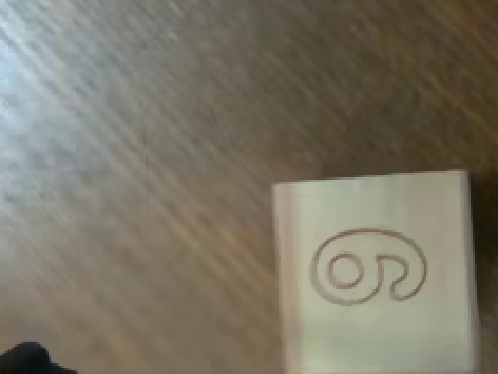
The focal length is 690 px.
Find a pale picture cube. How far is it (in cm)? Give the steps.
Pixel: (372, 231)
Edge pixels: (281, 284), (473, 271)
Span in pixels = sqrt((473 - 281)^2 + (284 - 271)^2) = 192 px
True span ≈ 3.0 cm
Depth = focal length * true span / span in pixels = 690 * 3.0 / 192 = 10.8 cm
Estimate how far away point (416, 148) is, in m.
0.14
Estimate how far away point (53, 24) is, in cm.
15.5
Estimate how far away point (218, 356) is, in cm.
14.1
